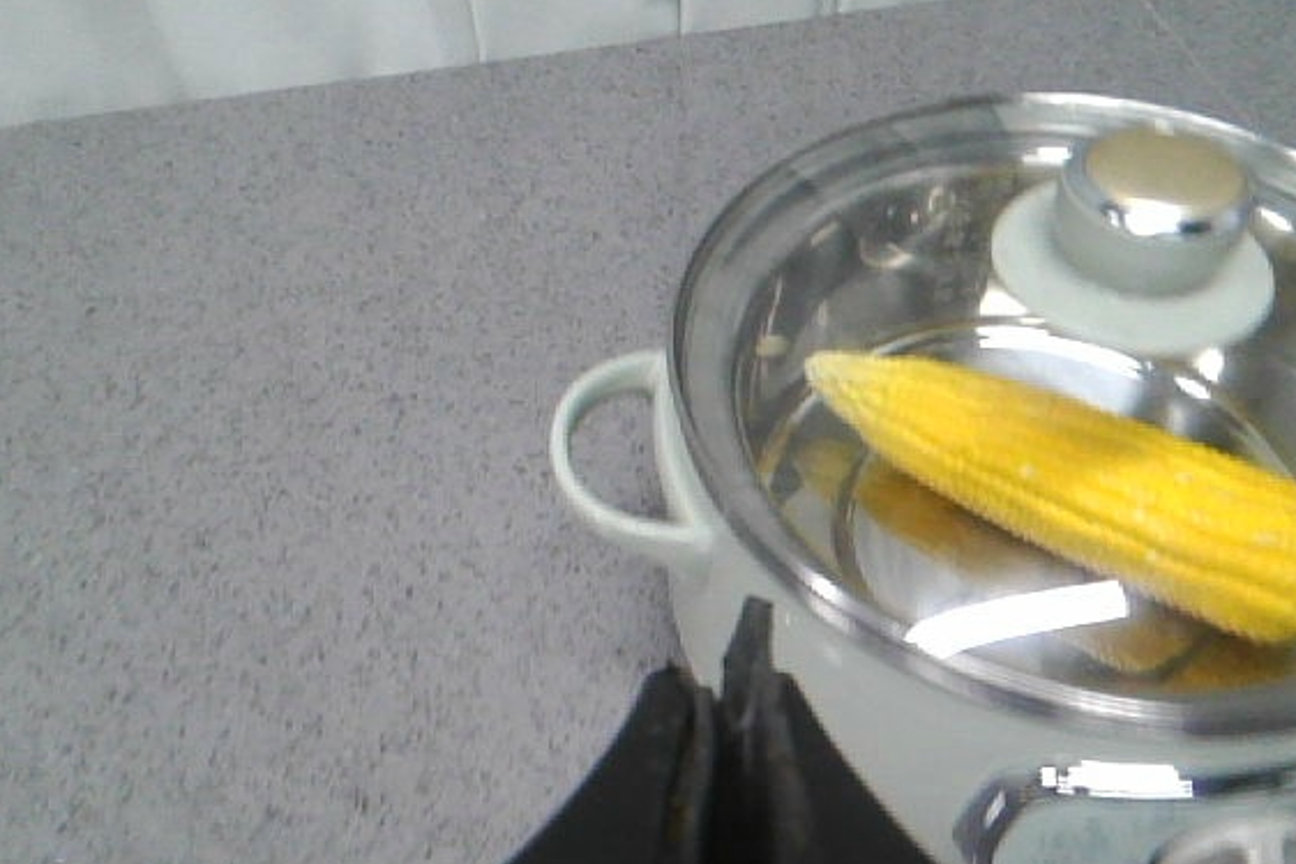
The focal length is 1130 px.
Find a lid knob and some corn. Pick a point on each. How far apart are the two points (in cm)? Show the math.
Lid knob: pixel (1154, 199), depth ≈ 26.6 cm
Corn: pixel (1225, 540), depth ≈ 33.2 cm
Difference in the image plane ≈ 9.4 cm
Depth difference = 33.2 - 26.6 = 6.6 cm
Straight-line distance = √(difference in the image plane² + depth difference²) = √(9.4² + 6.6²) = 11.5 cm
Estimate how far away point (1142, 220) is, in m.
0.265
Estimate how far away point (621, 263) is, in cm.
54.2
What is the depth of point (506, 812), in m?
0.378
